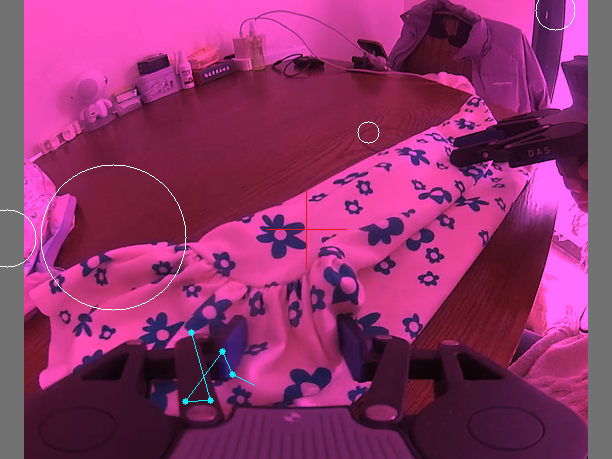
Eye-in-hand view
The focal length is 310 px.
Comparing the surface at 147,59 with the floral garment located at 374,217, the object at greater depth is the surface at 147,59.
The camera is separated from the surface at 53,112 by 459 mm.
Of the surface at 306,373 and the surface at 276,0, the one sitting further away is the surface at 276,0.
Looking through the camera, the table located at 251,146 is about 344 mm away.
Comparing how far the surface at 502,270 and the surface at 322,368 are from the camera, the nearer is the surface at 322,368.
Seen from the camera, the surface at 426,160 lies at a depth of 263 mm.
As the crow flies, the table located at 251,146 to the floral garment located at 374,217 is 199 mm.
